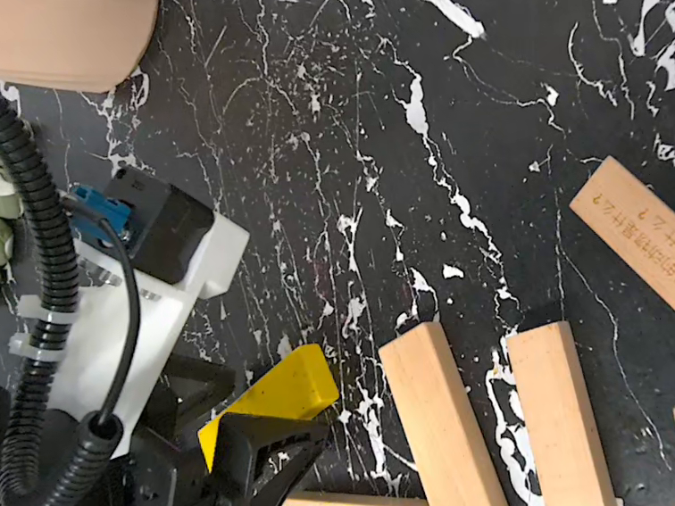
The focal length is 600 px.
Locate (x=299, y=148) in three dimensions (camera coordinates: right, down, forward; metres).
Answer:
(-0.018, -0.055, 0.353)

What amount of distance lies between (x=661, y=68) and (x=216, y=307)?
0.279m

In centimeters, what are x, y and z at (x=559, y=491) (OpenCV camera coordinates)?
(8.7, 8.7, 22.2)

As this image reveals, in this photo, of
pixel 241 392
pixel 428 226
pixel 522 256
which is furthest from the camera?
pixel 241 392

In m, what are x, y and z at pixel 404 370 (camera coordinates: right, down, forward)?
(0.032, 0.050, 0.275)

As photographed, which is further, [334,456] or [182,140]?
[182,140]

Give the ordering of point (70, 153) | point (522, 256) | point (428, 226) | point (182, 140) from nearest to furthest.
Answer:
1. point (522, 256)
2. point (428, 226)
3. point (182, 140)
4. point (70, 153)

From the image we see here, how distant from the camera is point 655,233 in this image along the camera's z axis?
20.2cm

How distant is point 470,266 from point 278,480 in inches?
4.72

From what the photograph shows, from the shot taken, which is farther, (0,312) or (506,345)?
(0,312)

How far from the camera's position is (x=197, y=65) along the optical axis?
1.375 feet

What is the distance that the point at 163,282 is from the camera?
228mm

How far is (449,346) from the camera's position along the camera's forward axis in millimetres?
272

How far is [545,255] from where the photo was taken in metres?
0.247

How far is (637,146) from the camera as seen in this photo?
22.2cm

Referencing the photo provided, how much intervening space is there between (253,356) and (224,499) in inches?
4.89

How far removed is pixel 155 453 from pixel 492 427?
13.2cm

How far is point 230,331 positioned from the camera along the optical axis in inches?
14.92

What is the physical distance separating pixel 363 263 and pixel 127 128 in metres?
0.233

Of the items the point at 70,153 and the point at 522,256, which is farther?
the point at 70,153

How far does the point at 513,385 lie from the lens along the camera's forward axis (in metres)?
0.253

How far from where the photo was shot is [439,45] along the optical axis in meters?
0.292

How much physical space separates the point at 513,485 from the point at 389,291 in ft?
0.343
